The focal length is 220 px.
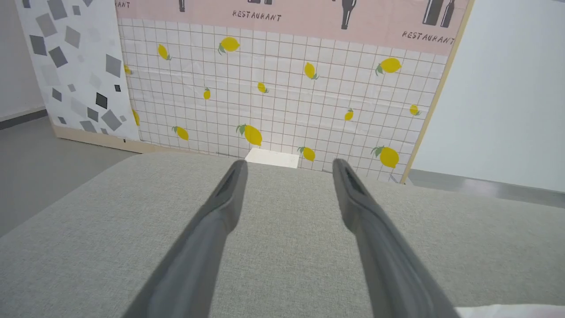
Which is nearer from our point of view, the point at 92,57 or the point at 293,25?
the point at 293,25

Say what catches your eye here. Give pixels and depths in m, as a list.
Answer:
- pale pink strip (299, 27): 0.700 m

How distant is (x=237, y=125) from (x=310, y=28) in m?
0.438

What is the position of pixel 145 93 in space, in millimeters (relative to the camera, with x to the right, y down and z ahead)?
(-549, -234, 875)

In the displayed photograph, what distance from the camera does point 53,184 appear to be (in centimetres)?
77.7

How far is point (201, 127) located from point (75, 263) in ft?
2.417

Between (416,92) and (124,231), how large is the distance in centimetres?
85.0

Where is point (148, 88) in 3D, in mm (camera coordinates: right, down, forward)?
(-529, -252, 863)

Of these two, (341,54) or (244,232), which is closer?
(244,232)

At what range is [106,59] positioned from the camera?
829 millimetres

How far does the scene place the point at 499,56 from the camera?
77.0 cm

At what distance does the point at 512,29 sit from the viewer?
2.392ft

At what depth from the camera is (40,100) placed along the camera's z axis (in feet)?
3.914

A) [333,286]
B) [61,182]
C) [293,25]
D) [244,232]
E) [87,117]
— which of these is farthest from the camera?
[87,117]

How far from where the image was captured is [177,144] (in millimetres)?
958

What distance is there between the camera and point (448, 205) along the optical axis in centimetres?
35.6

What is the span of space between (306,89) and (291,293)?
683mm

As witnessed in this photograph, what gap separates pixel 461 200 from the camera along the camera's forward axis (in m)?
0.375
